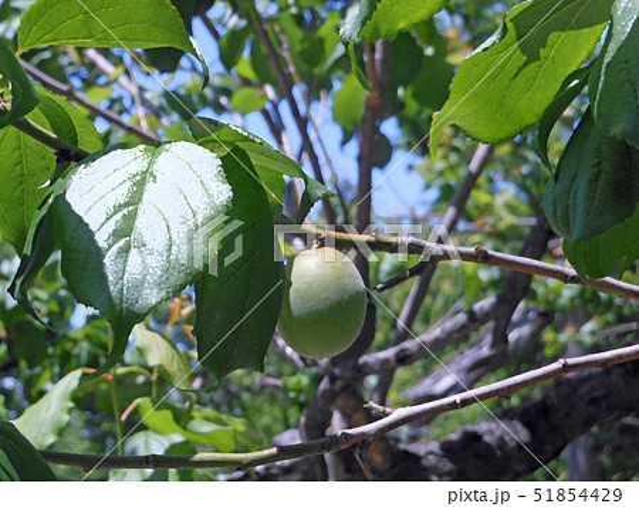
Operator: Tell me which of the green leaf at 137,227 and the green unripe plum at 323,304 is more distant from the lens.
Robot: green unripe plum
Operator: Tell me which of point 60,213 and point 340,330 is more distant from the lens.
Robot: point 340,330
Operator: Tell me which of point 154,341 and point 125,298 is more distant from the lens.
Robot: point 154,341
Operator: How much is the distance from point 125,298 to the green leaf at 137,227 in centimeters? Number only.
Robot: 2.1
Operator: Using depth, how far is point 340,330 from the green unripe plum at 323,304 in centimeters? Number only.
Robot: 1.2
